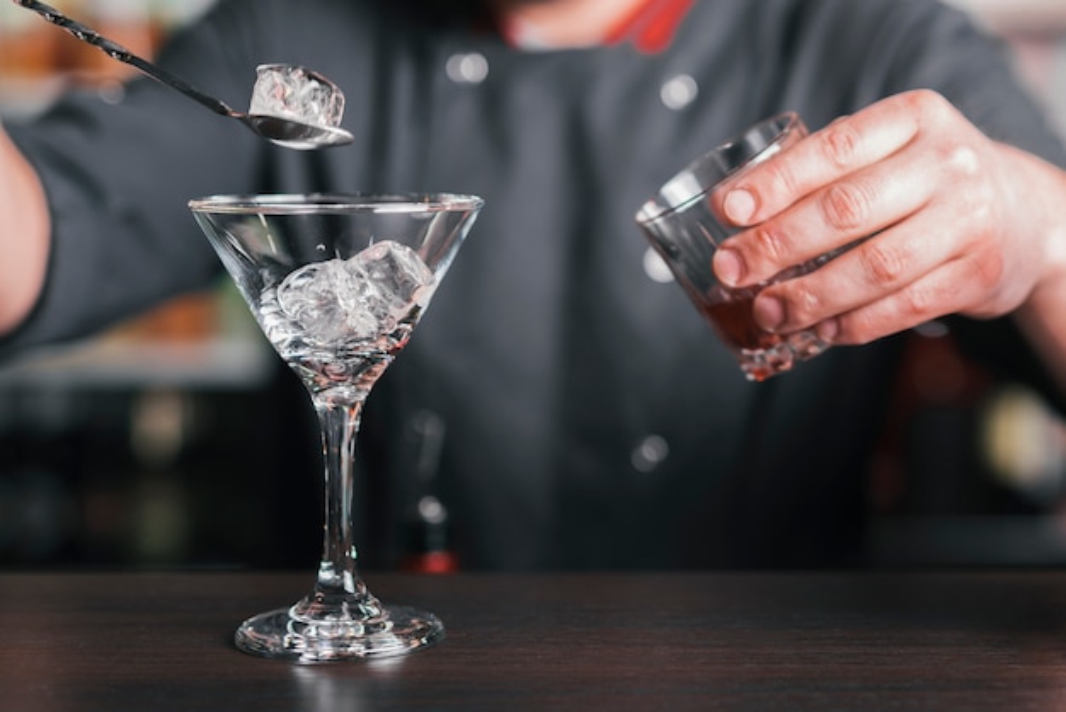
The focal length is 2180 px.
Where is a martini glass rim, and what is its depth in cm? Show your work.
Location: (336, 203)
Edges: (189, 203), (482, 200)
Size in the image = sqrt((482 - 189)^2 + (203 - 200)^2) = 293 px
Real size: about 10.6 cm
Depth = focal length * real size / size in the image = 2180 * 10.6 / 293 = 78.9 cm
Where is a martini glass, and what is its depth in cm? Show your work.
Location: (339, 358)
Edges: (336, 195), (339, 658)
Size in the image = sqrt((339 - 336)^2 + (658 - 195)^2) = 463 px
Real size: about 16.7 cm
Depth = focal length * real size / size in the image = 2180 * 16.7 / 463 = 78.6 cm
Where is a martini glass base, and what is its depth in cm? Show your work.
Location: (338, 636)
Edges: (234, 639), (443, 632)
Size in the image = sqrt((443 - 234)^2 + (639 - 632)^2) = 209 px
Real size: about 7.6 cm
Depth = focal length * real size / size in the image = 2180 * 7.6 / 209 = 79.3 cm
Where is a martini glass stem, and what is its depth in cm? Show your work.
Location: (339, 516)
Edges: (338, 394), (339, 619)
Size in the image = sqrt((339 - 338)^2 + (619 - 394)^2) = 225 px
Real size: about 8.4 cm
Depth = focal length * real size / size in the image = 2180 * 8.4 / 225 = 81.4 cm
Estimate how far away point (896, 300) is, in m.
0.893
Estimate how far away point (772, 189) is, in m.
0.826
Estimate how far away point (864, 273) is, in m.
0.861
